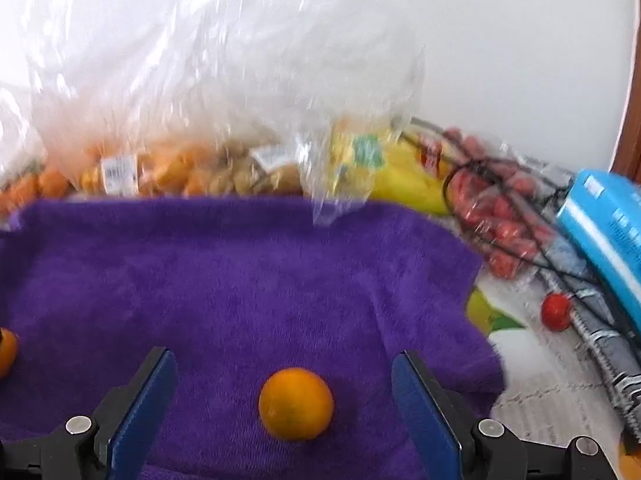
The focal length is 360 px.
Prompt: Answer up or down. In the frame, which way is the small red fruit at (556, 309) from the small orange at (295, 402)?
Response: up

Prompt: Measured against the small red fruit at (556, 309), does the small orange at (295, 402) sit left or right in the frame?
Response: left

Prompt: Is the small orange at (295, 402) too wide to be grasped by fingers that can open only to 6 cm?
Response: no

